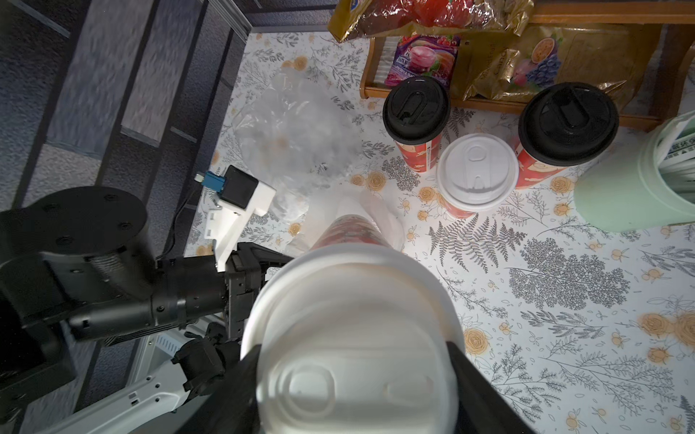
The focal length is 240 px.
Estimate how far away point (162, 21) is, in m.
0.55
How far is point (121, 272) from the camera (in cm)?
17.1
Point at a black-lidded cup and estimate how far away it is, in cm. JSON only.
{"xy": [416, 107], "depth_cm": 31.5}
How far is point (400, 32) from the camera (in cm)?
34.8
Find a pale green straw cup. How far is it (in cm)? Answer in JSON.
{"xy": [624, 195], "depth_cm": 30.6}
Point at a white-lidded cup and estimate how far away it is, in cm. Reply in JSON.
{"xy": [476, 170], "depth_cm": 28.4}
